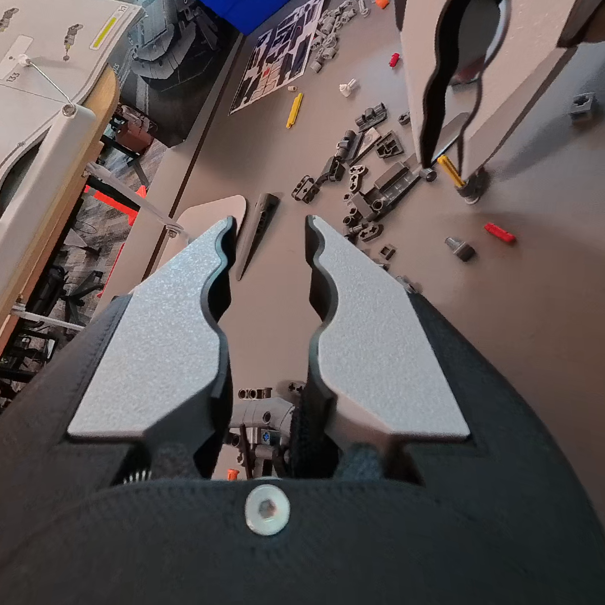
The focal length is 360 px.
1. Can you estimate how far the surface at (219, 448) is from the surface at (71, 375) in metres?
0.218 metres
2. How far from the camera would you say the surface at (277, 368) is in metres?
0.265 metres
3. Depth estimate for the surface at (219, 448), please. [metres]
0.270 metres
4. Please verify whether the lens is less than 0.1 metres from the surface at (471, 182).
No
5. Is the surface at (501, 389) nearer the camera than the surface at (486, 84), or is it the reverse?
The surface at (501, 389)
6. distance camera the surface at (71, 375)
[metres]
0.071 metres
7. What's the camera depth reading for the surface at (505, 401) in metres?
0.074 metres
